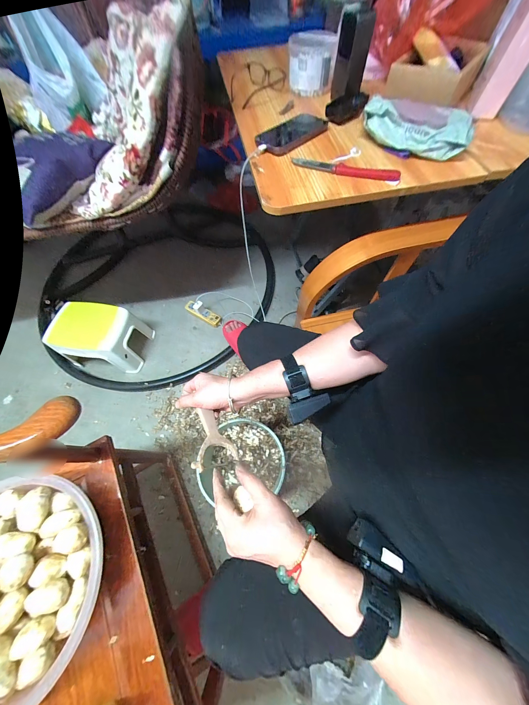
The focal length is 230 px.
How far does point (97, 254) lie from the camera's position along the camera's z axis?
1362mm

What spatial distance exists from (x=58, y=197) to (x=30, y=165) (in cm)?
6.9

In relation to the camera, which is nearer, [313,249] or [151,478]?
[151,478]

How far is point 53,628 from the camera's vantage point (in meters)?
0.33

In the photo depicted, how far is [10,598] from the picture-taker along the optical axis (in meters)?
0.33

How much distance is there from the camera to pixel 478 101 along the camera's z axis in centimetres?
48.4

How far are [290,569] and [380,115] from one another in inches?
28.85

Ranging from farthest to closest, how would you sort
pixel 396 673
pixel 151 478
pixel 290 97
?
pixel 151 478 → pixel 290 97 → pixel 396 673

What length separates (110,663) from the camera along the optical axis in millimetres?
371

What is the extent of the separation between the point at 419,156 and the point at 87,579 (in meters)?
0.92

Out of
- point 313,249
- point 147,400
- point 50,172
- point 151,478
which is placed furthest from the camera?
point 313,249

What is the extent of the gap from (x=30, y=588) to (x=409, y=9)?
122.3 cm

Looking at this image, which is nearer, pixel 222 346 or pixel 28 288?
pixel 222 346

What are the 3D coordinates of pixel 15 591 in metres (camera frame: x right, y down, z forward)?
(-0.356, 0.341, 0.332)

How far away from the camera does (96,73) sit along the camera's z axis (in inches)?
34.36

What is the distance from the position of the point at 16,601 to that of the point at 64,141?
977mm

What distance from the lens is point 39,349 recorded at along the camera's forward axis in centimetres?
110.7

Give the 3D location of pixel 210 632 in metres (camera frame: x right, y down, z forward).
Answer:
(-0.071, 0.369, 0.307)

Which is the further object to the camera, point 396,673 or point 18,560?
point 18,560

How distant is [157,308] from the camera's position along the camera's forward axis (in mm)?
1146

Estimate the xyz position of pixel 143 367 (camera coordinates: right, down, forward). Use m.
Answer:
(-0.536, 0.065, 1.027)

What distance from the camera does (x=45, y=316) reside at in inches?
43.26

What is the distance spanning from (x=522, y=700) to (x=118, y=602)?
1.774 feet
